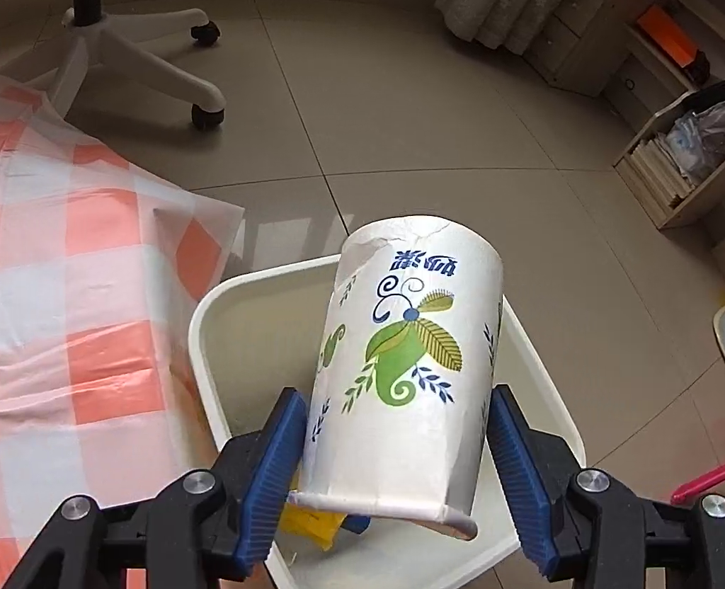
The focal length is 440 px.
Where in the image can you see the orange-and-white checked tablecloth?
(13, 248)

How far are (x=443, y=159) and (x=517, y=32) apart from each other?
661mm

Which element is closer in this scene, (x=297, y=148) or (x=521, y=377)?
(x=521, y=377)

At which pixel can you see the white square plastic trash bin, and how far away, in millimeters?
(233, 309), 269 millimeters

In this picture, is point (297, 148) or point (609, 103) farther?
point (609, 103)

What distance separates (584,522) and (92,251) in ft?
0.952

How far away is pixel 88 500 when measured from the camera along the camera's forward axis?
67 millimetres

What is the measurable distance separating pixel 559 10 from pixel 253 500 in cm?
148.2

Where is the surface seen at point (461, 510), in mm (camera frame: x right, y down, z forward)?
(22, 50, 90)

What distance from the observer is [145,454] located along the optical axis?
199mm

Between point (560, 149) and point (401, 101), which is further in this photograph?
point (560, 149)

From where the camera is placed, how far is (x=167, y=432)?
21.0 cm

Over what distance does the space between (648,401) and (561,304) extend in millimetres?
254

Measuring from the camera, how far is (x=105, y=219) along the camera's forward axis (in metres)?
0.259

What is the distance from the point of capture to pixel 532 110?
3.478 ft

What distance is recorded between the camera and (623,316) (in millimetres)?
745

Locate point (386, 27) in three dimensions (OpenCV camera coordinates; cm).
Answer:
(5.4, -74.8, 106.2)

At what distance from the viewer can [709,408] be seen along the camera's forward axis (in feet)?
2.292

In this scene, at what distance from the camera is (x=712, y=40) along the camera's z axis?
85.5cm
